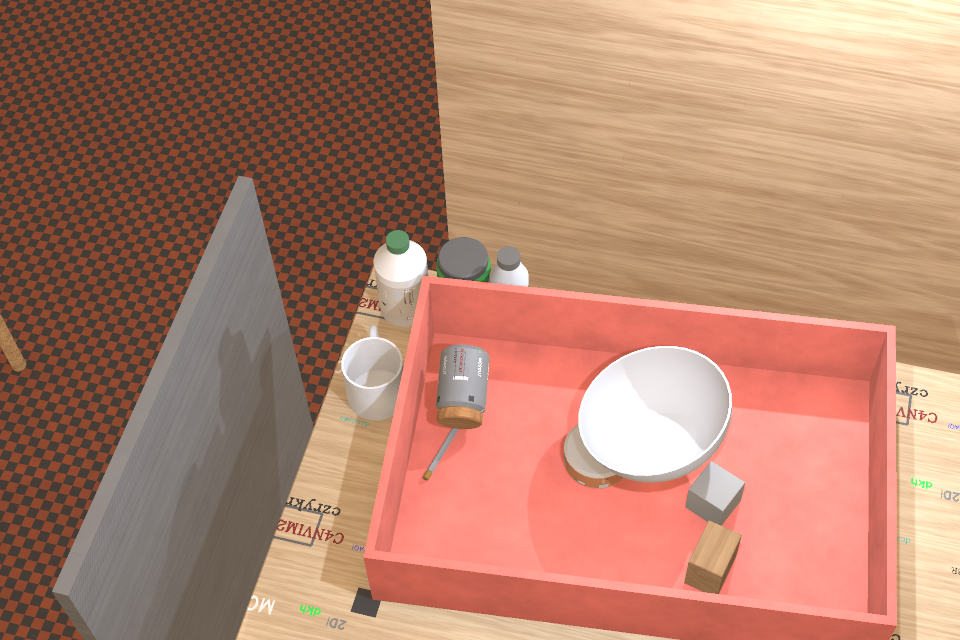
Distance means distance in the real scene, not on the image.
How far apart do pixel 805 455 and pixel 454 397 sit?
0.45 metres

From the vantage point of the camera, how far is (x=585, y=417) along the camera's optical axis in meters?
1.85

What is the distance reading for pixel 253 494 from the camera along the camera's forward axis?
2321 mm

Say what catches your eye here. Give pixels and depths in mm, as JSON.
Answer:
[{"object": "mug", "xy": [372, 376], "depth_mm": 1978}, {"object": "pencil", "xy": [440, 454], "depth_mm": 1902}]

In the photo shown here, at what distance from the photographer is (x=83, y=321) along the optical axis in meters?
3.02

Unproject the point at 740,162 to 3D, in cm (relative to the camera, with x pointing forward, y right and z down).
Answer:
(226.2, 39.6, -23.9)

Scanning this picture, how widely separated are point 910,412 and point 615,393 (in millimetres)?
389

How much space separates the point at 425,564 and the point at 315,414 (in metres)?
1.22

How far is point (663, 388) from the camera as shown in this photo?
188.8cm

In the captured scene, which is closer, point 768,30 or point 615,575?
point 615,575

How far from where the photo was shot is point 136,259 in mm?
3104

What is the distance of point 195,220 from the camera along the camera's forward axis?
315.6 cm

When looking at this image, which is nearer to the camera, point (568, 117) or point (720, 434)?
point (720, 434)

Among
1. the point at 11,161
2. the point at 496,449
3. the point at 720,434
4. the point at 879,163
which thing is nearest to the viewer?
the point at 720,434

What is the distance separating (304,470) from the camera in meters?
1.91

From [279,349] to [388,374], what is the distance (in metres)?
0.38

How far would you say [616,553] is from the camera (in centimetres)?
182.6

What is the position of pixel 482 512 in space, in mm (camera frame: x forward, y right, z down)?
(1863, 3, 241)
